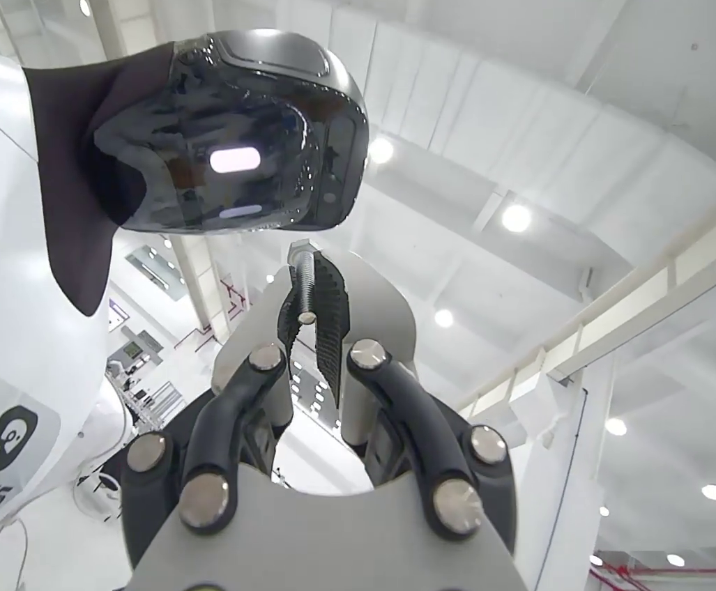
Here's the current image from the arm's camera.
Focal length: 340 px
The distance from the camera to the spot at pixel column 579, row 541 is 4.38 m.
distance from the spot at pixel column 411, row 428 to the spot at pixel column 579, row 541 is roughly 6.02 m
The spot at pixel column 280, row 16 sits 3.52 m from the camera.
From the look of it, the spot at pixel column 312, row 0 is 3.26 m from the camera.
The spot at pixel column 498, row 308 is farther from the camera than the spot at pixel column 396, row 56 by 1.54 m.
The spot at pixel column 411, row 428 has a depth from the camera of 0.07 m.
Taking depth into account, the spot at pixel column 517, row 78 and the spot at pixel column 498, row 308 are 2.93 m apart.
Taking depth into account, the spot at pixel column 280, row 16 and the spot at pixel column 396, row 56 are 1.49 m apart.
